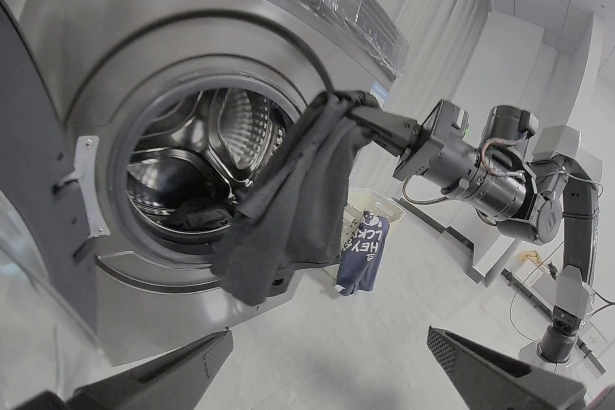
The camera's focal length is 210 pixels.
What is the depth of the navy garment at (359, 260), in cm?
82.3
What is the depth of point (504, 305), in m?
1.45
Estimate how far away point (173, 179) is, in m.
0.47
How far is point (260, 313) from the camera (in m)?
0.61
